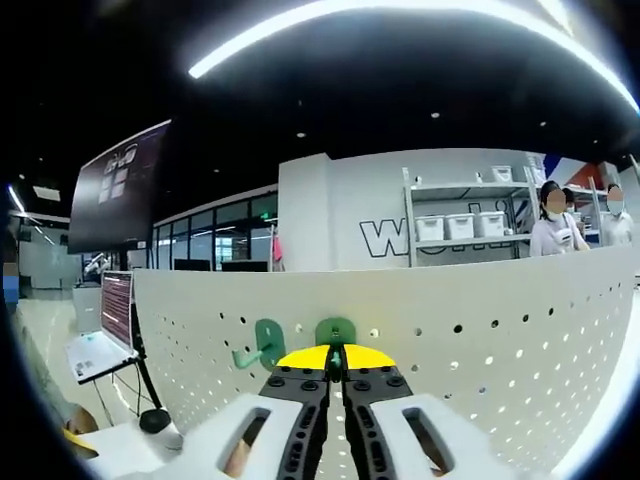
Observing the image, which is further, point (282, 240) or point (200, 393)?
point (282, 240)

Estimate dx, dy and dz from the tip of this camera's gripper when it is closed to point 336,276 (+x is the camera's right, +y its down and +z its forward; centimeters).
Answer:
(-0.9, -3.7, 0.0)

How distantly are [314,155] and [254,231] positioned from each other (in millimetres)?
1806

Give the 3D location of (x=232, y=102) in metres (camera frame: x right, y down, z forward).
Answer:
(-1.046, -1.502, 1.648)

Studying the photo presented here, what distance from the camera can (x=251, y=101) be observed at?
67.26 inches

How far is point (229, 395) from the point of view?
6.16 inches

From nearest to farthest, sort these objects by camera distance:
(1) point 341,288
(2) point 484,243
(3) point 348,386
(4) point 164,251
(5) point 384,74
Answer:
(3) point 348,386 < (1) point 341,288 < (5) point 384,74 < (2) point 484,243 < (4) point 164,251

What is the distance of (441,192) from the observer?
6.585 ft

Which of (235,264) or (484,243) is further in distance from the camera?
(235,264)

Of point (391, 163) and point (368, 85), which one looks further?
point (391, 163)

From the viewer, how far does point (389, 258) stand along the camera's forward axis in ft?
8.33

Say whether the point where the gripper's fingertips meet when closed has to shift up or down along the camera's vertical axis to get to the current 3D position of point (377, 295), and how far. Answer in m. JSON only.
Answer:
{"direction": "up", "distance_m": 0.027}

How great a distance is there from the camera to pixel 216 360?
16.1cm

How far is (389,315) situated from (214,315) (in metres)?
0.15

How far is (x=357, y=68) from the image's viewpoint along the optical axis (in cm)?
139.3

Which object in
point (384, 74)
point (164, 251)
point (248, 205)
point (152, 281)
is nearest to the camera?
point (152, 281)

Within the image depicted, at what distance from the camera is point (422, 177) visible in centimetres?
245.7

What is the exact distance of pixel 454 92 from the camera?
148.3cm

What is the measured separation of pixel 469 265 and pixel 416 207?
2569 millimetres

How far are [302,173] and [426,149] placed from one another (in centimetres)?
174.2

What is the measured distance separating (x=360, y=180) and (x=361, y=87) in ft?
4.21

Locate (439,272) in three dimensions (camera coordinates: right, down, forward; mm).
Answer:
(61, 15, 109)

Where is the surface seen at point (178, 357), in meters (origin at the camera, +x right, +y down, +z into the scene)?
(-0.195, 0.141, 0.186)

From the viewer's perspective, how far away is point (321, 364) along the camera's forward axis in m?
0.08

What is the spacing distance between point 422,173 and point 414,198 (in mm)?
538

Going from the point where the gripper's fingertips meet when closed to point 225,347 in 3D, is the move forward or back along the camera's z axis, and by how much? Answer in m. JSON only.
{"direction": "forward", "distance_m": 0.029}

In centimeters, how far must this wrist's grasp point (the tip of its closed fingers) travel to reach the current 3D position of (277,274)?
6.2
